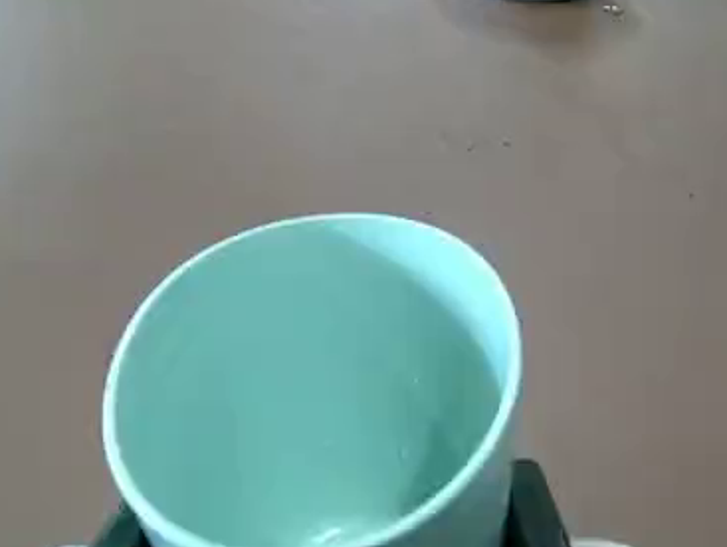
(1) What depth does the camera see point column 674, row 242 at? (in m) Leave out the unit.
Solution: 0.293
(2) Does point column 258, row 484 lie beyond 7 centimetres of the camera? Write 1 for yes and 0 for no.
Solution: 1
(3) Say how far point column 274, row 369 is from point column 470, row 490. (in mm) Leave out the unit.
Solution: 63
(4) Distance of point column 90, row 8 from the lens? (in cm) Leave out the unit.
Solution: 43.8
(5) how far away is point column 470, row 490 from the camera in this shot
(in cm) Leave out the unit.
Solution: 10.6
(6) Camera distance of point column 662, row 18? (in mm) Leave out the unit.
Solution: 474
